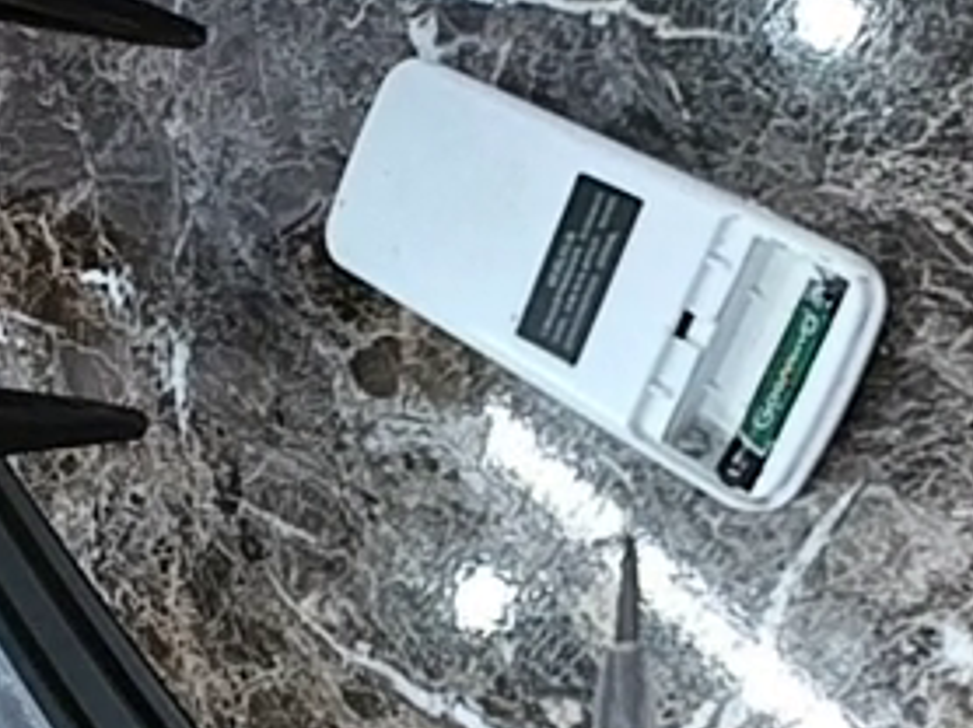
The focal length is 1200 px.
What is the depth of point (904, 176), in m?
0.228
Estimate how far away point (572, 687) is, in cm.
26.5
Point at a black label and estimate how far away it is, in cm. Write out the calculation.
Pixel: (600, 215)
Edges: (546, 349), (611, 186)
Size in the image = sqrt((611 - 546)**2 + (349 - 186)**2) = 175 px
Real size ~ 3.6 cm
Distance = focal length * real size / size in the image = 1200 * 3.6 / 175 = 24.7 cm
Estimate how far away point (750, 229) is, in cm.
22.8
